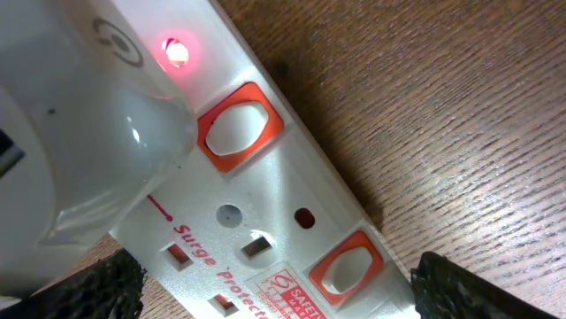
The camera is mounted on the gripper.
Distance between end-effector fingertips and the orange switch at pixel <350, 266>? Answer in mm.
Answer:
23 mm
